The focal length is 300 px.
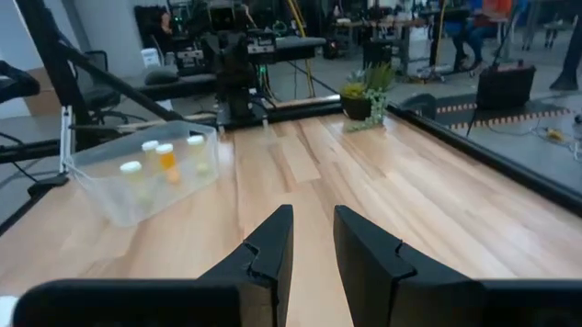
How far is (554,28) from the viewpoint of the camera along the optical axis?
4743mm

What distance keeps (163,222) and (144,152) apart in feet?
0.610

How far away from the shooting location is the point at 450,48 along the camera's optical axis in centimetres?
461.3

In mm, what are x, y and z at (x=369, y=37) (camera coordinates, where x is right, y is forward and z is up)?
(1370, 5205, 2223)

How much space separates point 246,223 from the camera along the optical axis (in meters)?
0.388

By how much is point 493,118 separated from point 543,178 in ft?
10.133

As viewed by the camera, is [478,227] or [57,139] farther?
[57,139]

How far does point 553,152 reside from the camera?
2.215m

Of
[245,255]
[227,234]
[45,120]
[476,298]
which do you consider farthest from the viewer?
[45,120]

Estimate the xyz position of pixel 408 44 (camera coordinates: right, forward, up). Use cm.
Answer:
(195.9, 493.3, 198.6)

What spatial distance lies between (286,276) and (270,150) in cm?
52.0

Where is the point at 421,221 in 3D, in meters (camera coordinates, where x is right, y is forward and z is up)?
(0.158, 0.359, -0.071)

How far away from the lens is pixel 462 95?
146.37 inches

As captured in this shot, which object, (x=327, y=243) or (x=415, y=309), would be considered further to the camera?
(x=327, y=243)

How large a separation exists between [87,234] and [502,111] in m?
3.729

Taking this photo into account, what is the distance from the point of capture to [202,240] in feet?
1.196

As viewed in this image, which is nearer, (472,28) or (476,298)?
(476,298)

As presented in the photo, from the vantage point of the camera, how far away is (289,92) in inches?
143.48

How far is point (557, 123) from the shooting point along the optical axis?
2.684 meters

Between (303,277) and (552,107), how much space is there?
3.892 meters

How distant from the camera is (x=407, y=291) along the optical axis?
55 mm

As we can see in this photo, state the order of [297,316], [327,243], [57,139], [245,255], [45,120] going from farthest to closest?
[45,120], [57,139], [327,243], [297,316], [245,255]

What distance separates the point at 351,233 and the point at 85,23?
5.838m
